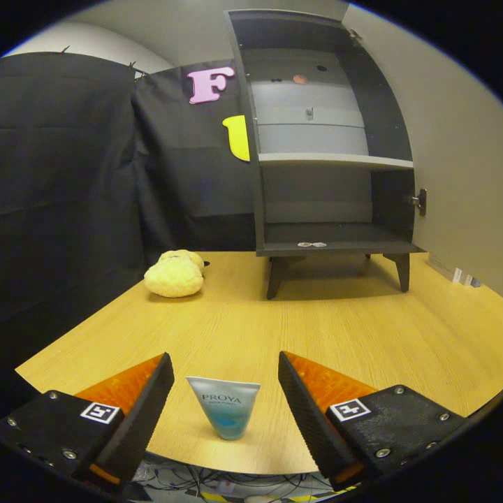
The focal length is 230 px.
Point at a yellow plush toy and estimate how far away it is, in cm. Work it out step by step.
Position in the image: (175, 278)
Endpoints: (148, 268), (202, 277)
Apparent size = √((202 − 148)² + (277 − 268)²) = 55 px
Actual size ≈ 12.2 cm
Distance = focal length × actual size / apparent size = 230 × 12.2 / 55 = 51.0 cm
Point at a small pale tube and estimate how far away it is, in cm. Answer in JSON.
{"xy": [224, 397], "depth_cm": 12.9}
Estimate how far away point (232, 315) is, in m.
0.407
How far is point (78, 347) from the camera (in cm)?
30.6
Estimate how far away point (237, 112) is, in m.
0.800
